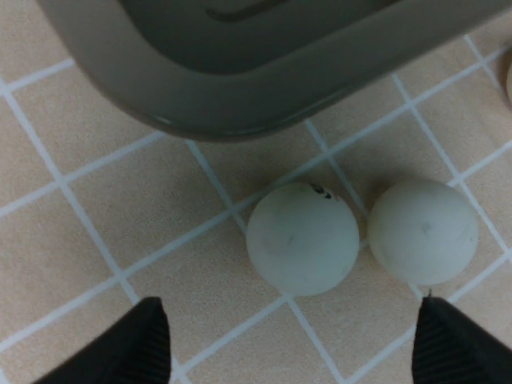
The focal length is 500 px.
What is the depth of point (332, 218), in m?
0.17
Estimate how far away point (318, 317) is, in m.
0.20
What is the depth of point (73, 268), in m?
0.18
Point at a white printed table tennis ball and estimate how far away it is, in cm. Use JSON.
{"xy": [301, 233], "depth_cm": 16.6}
